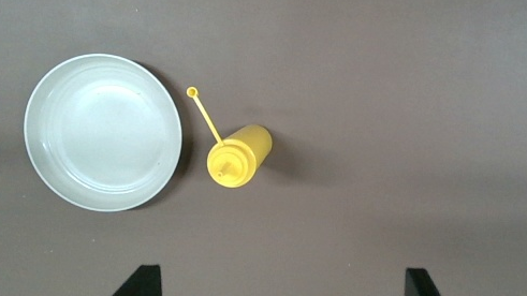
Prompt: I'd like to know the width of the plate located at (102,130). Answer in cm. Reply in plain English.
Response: I'd put it at 19.6 cm.

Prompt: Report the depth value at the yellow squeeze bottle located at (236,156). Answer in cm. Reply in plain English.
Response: Roughly 39.6 cm.

